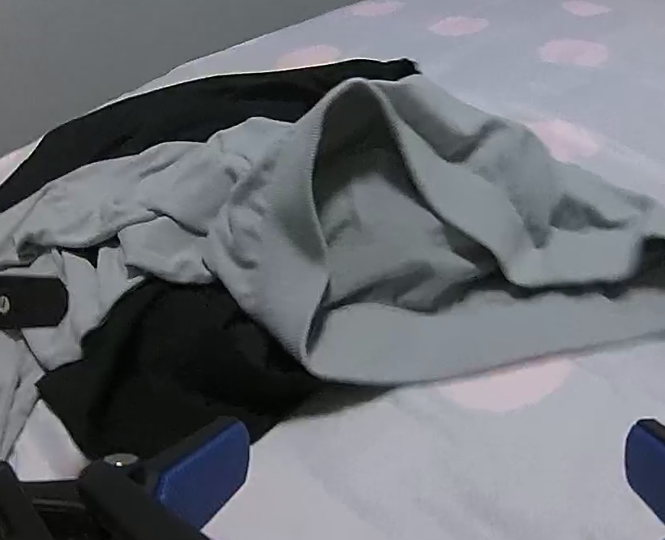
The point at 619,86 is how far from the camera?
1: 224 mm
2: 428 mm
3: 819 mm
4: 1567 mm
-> 2: 428 mm
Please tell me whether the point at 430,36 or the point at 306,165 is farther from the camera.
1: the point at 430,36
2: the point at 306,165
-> 1: the point at 430,36
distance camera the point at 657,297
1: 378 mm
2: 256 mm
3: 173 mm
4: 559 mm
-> 2: 256 mm
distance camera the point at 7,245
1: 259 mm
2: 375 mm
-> 2: 375 mm
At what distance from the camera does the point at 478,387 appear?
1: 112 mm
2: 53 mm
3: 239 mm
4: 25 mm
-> 3: 239 mm
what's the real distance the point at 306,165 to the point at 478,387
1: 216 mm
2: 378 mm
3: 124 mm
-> 3: 124 mm
